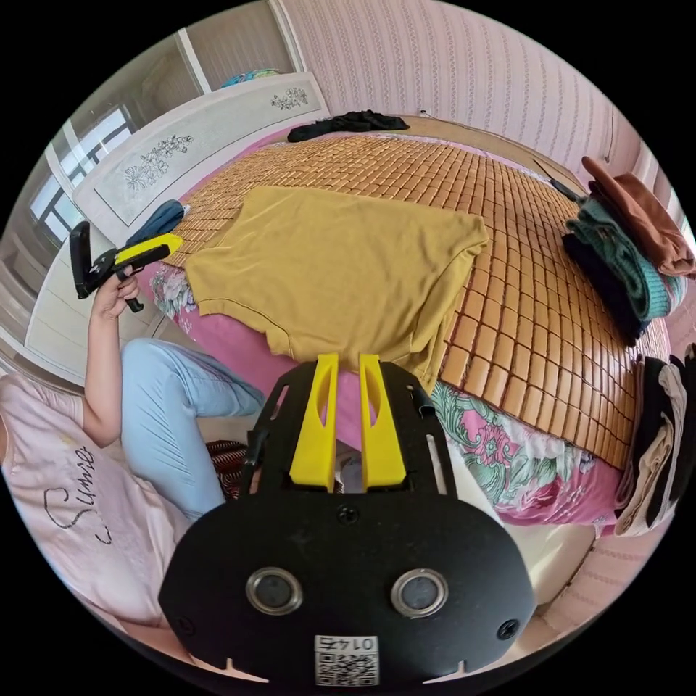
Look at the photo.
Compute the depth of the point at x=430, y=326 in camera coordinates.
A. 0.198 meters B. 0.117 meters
A. 0.198 meters
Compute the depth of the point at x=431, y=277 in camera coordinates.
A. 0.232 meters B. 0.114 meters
A. 0.232 meters
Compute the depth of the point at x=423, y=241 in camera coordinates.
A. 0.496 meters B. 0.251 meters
B. 0.251 meters
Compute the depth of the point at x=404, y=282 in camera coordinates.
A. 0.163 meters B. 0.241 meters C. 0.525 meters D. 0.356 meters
B. 0.241 meters
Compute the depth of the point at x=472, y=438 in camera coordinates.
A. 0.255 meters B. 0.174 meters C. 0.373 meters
B. 0.174 meters
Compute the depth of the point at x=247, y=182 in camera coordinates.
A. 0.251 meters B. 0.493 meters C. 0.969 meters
B. 0.493 meters
